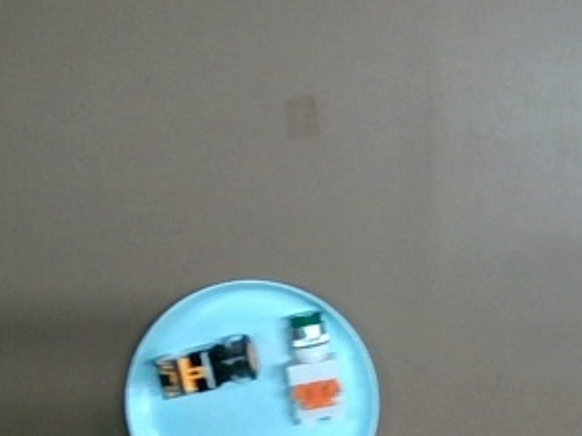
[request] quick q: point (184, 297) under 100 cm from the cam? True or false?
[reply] True
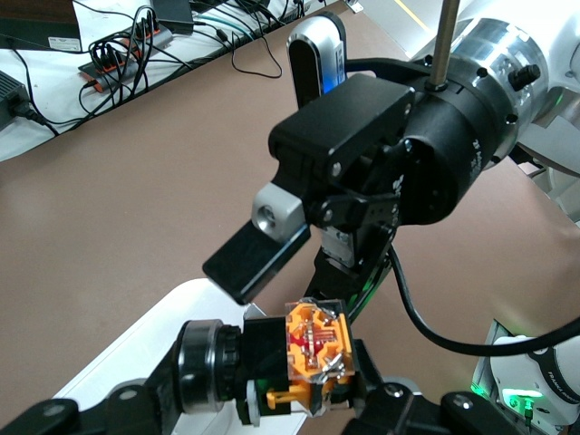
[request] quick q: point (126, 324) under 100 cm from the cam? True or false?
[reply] True
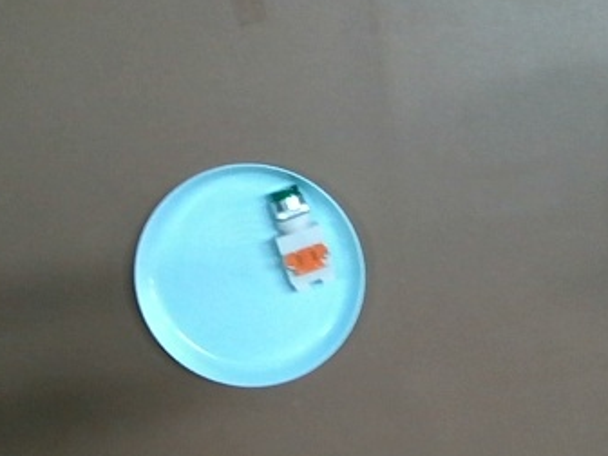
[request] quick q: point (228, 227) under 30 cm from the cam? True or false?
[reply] False
